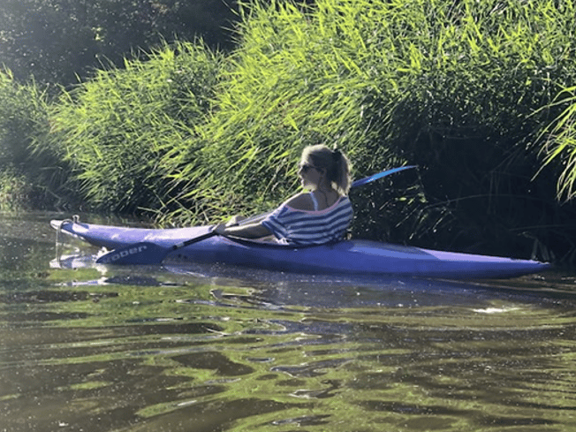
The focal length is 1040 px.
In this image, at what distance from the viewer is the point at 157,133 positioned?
1304 centimetres

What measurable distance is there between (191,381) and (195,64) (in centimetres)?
1091

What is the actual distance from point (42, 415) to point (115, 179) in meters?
10.4

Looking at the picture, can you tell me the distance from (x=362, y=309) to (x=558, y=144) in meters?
2.61

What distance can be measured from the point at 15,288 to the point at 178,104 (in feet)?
24.0

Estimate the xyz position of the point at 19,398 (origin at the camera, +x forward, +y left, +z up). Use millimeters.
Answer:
(3527, 909, -620)

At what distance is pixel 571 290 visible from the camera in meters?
6.54

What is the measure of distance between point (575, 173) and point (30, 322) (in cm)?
360

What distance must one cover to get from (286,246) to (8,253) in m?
2.83

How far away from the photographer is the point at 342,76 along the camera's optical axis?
8675 millimetres

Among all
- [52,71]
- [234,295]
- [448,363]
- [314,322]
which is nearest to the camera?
[448,363]

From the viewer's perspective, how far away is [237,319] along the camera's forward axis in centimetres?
524

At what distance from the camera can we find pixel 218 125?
400 inches

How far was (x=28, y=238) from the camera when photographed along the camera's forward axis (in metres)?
10.7

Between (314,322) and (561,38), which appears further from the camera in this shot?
(561,38)

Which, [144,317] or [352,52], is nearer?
[144,317]

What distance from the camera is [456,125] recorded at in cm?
798

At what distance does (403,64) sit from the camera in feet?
26.9

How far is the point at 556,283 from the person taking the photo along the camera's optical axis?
22.7ft

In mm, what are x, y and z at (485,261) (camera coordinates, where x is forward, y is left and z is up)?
(6894, -1316, -300)

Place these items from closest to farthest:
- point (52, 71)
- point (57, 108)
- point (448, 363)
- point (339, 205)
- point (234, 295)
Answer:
1. point (448, 363)
2. point (234, 295)
3. point (339, 205)
4. point (57, 108)
5. point (52, 71)

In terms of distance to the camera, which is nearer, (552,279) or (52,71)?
(552,279)

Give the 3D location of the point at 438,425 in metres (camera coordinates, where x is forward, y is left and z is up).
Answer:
(3.18, -0.46, -0.64)
